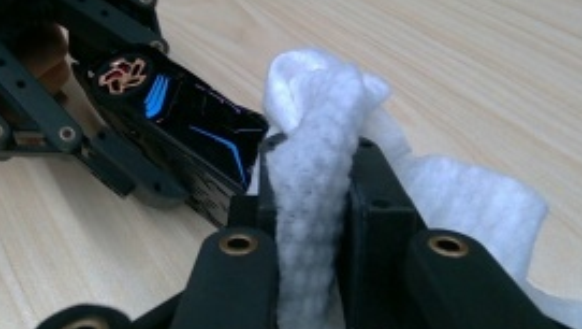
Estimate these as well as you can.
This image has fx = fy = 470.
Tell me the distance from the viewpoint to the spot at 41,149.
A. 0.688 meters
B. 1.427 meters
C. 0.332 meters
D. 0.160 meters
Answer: D. 0.160 meters
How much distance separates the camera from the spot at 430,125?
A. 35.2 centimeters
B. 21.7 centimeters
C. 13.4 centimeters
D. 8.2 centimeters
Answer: B. 21.7 centimeters
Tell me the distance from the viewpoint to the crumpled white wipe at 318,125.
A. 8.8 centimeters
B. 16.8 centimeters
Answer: A. 8.8 centimeters
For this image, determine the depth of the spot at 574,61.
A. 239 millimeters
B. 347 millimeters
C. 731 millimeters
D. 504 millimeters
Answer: A. 239 millimeters
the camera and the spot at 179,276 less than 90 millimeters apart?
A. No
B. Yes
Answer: A. No
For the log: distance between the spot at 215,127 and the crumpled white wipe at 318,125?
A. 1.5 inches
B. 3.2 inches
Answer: B. 3.2 inches
